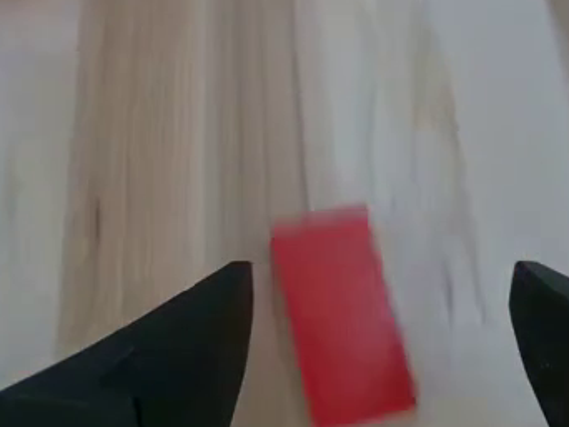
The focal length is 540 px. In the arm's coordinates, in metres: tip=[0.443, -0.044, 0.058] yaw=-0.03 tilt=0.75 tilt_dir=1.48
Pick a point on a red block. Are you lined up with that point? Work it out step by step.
Red block: at (325, 256)
Spot straight below the gripper: (363, 322)
Gap right in the picture ≈ -0.012 m
Gap up in the picture ≈ 0.019 m
Picture right, in the arm's axes = (cos(yaw), sin(yaw)) = (cos(-0.03), sin(-0.03)) = (1.000, -0.030)
Picture up, in the arm's axes = (-sin(yaw), cos(yaw)) = (0.030, 1.000)
Move = gap right × picture right + gap up × picture up = -0.012 × (1.000, -0.030) + 0.019 × (0.030, 1.000) = (-0.011, 0.019) m
Target = tip + move = (0.443, -0.044) + (-0.011, 0.019) = (0.432, -0.025) m
Distance to move = √((-0.011)² + 0.019²) = 0.022 m
Lined up (within 0.02 m)? 0.022 ≥ 0.02, so no
